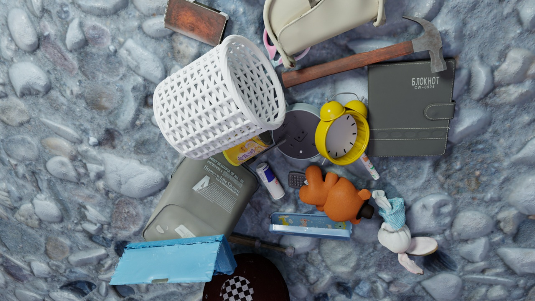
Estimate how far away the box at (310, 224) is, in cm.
98.4
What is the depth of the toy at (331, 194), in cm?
87.2
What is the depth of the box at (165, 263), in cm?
77.0
